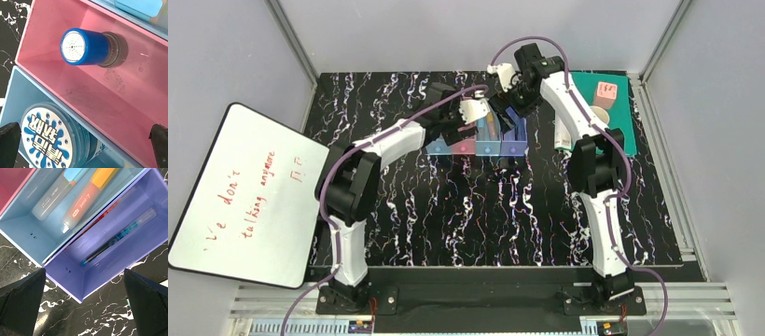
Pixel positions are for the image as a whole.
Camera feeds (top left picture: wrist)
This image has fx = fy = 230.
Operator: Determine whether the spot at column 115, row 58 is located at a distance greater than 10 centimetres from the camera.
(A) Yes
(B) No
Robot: A
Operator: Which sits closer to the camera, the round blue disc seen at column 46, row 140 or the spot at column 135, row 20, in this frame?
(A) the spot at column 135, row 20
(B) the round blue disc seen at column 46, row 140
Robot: A
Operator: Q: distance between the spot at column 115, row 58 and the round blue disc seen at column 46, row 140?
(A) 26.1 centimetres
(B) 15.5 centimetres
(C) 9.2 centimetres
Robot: C
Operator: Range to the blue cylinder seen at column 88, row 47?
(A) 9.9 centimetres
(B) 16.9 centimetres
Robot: B
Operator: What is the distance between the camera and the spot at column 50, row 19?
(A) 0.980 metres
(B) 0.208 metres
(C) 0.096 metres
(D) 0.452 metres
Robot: B
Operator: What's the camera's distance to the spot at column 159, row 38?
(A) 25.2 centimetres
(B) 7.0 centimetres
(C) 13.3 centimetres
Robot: C
